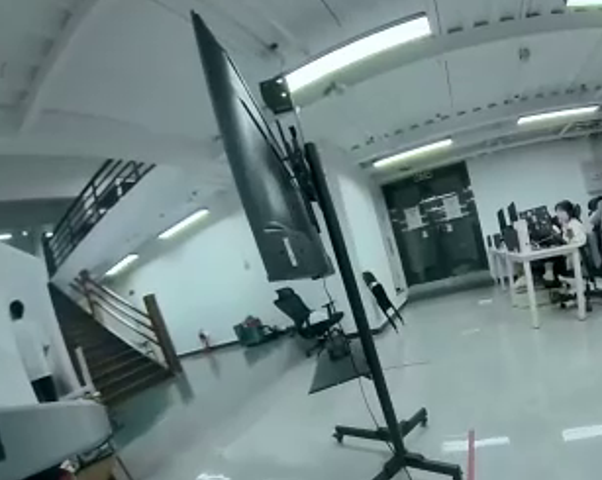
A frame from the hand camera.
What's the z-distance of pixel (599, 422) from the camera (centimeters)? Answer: 74.9
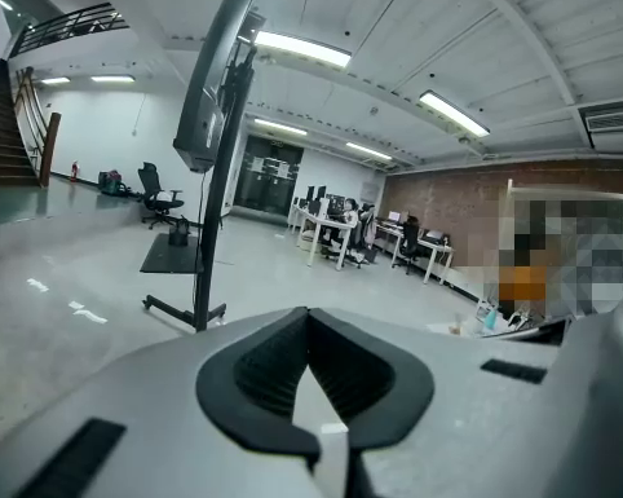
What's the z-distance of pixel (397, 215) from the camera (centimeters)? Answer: 521.9
